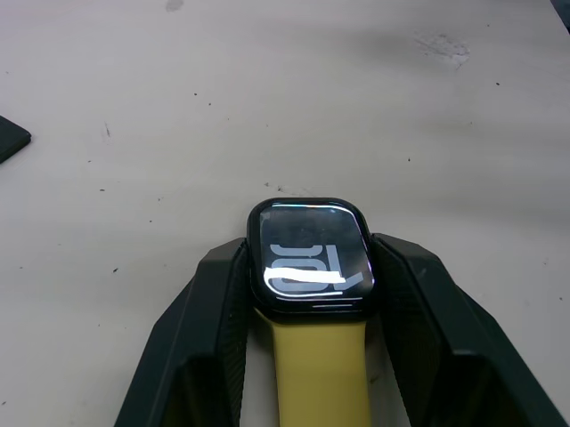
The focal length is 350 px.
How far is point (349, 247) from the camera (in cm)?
9.3
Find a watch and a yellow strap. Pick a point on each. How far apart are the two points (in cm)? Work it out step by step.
Watch: at (313, 282), depth ≈ 8.5 cm
Yellow strap: at (319, 358), depth ≈ 7.9 cm
Gap in the image plane ≈ 1.6 cm
Depth gap = 8.5 − 7.9 = 0.6 cm
Straight-line distance = √(gap in the image plane² + depth gap²) = √(1.6² + 0.6²) = 1.7 cm
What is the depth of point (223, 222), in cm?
11.1
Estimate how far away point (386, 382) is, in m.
0.091
